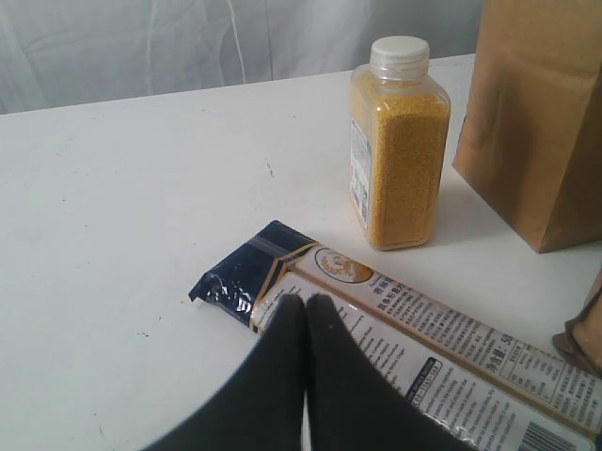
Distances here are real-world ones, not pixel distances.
- Euclidean the spot at pixel (430, 38)–the spot at pixel (203, 46): 39.3 cm.
- range to the spot at pixel (450, 77): 69.6 cm.
- camera depth of the spot at pixel (203, 46): 74.8 cm.
- the spot at pixel (512, 413) depth: 22.7 cm.
- lens-to-spot at pixel (430, 38) distance: 81.9 cm.
- the spot at pixel (260, 375) compared to the spot at pixel (516, 127), nearer: The spot at pixel (260, 375).
